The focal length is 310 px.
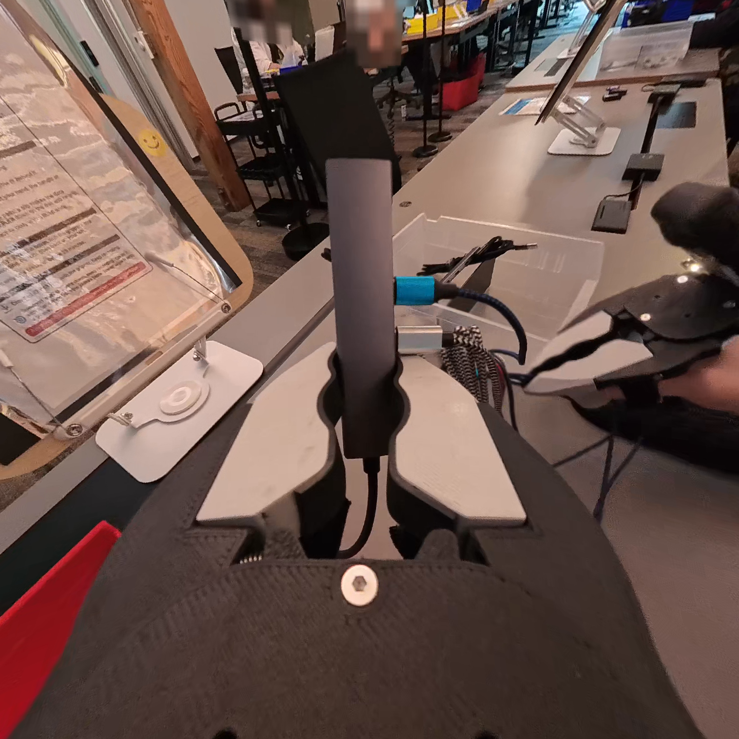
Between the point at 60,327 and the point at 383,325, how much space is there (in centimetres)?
34.5

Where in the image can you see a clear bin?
(575,256)

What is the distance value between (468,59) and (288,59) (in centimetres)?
340.3

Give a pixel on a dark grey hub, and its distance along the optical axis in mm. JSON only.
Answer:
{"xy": [360, 256], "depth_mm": 104}

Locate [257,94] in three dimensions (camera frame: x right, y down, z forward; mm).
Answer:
(-561, -1381, 1555)

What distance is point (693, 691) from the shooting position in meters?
0.227

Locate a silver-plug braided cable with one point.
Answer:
[420, 339]

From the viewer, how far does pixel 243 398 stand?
0.473m

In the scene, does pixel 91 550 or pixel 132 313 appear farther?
pixel 132 313

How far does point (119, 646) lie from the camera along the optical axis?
0.152ft

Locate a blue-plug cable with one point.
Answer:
(415, 290)

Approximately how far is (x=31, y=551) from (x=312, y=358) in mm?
502

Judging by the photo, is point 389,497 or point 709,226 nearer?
point 389,497

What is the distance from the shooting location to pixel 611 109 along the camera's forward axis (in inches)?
43.60

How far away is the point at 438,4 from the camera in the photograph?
10.035ft

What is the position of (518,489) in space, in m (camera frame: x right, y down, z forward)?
(0.033, 0.027, 0.069)

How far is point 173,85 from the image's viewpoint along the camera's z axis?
2.174 m

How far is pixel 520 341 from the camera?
0.797 feet

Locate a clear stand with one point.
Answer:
[100,239]

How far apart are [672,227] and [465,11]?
503.4 cm

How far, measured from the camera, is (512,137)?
108.1 centimetres

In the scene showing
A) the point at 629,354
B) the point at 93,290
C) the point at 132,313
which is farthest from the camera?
the point at 132,313
